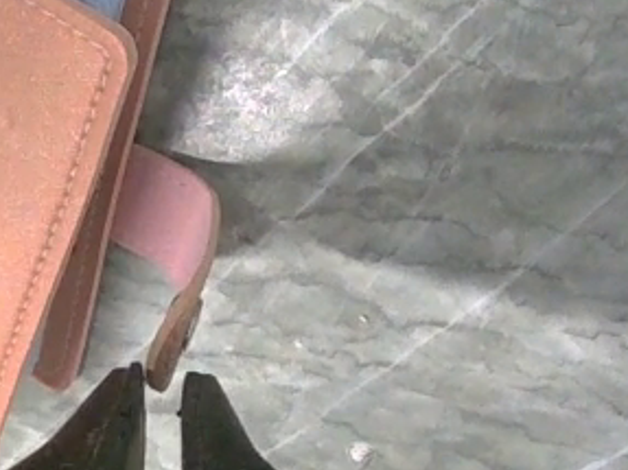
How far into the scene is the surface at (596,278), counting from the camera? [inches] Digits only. 6.6
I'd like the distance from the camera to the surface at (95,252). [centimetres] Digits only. 18.0
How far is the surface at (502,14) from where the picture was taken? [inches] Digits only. 6.0
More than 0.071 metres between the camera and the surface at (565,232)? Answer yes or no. yes
